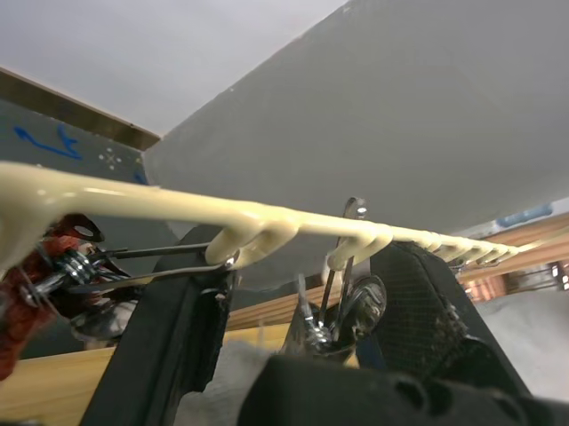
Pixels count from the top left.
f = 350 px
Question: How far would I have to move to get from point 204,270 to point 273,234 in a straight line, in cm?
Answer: It's about 1.4 cm.

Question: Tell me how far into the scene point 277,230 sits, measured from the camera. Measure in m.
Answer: I'd say 0.066 m.

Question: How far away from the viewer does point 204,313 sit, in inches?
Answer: Roughly 2.6 in.

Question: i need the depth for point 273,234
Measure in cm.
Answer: I'd say 6.7 cm.

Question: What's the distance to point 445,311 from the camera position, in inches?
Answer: Close to 2.4 in.

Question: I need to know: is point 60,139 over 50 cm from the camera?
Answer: Yes.

